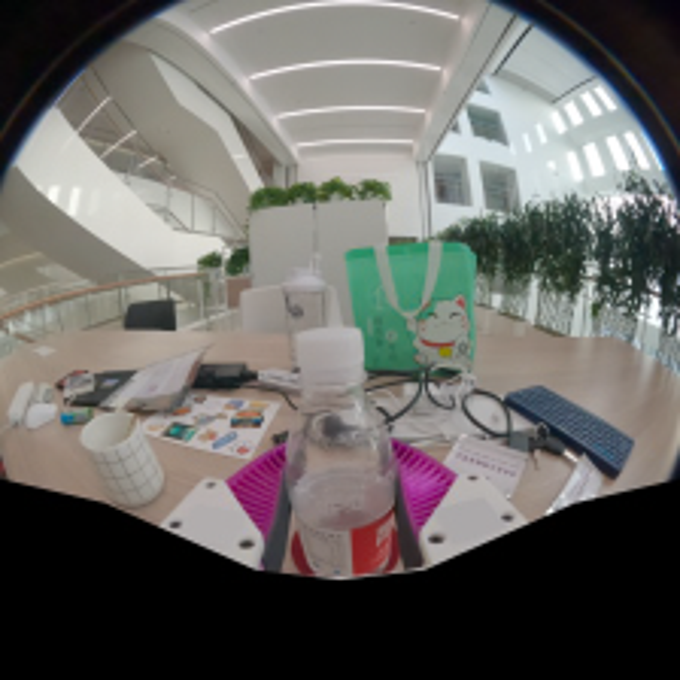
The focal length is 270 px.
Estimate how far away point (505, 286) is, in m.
3.239
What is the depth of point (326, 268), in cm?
274.4
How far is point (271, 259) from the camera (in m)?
2.757
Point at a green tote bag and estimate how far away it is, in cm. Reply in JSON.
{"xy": [411, 305], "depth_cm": 47.0}
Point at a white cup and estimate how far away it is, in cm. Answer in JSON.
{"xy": [144, 475], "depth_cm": 17.0}
